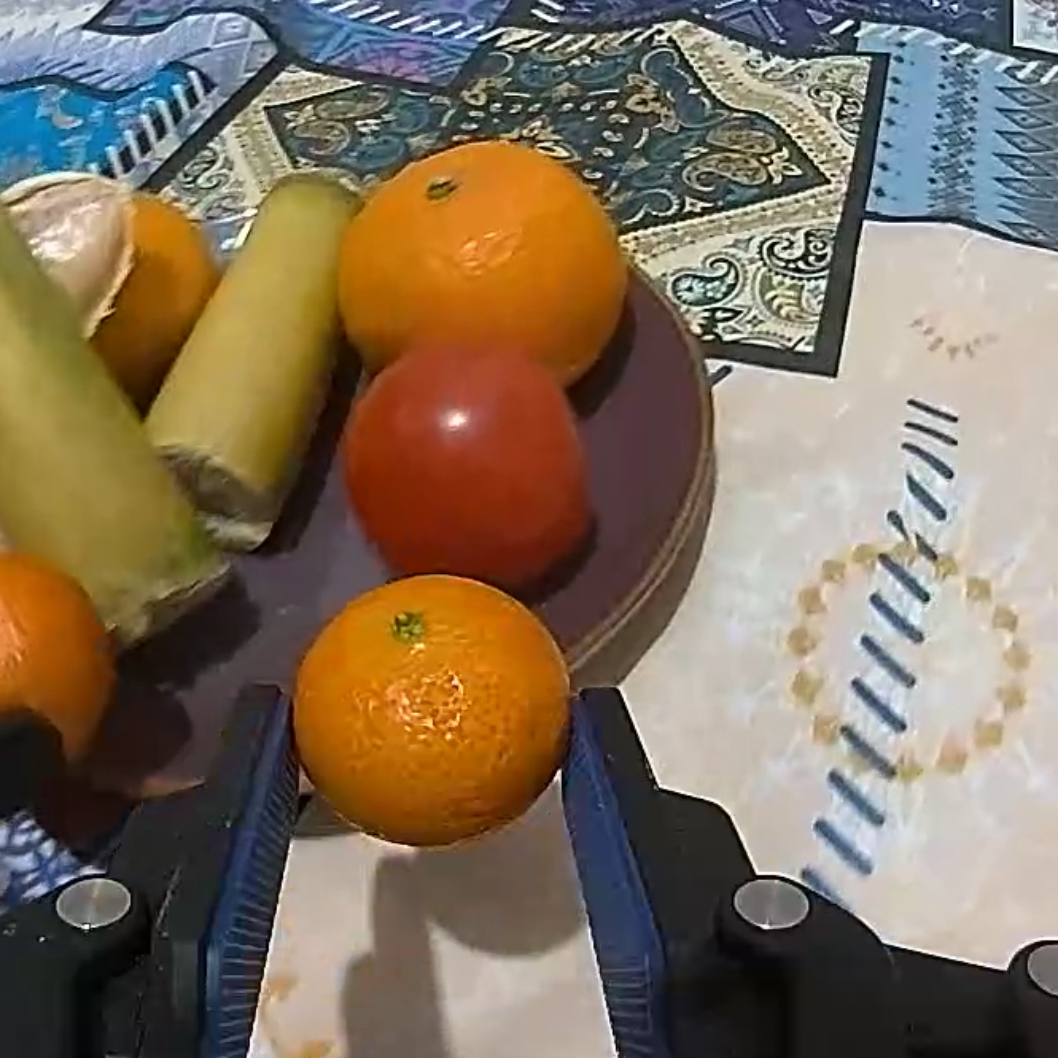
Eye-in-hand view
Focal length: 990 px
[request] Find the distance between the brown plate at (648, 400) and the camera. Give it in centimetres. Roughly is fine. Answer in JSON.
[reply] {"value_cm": 22}
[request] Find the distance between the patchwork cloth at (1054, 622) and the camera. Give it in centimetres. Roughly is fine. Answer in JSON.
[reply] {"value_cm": 18}
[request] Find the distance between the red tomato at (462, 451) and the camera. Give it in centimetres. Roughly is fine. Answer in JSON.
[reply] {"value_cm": 17}
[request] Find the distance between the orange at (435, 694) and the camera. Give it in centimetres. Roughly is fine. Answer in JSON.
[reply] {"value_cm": 11}
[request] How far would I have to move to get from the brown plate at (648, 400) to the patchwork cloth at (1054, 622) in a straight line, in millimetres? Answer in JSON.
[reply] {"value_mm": 105}
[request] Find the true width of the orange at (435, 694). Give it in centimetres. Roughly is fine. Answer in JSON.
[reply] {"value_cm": 3}
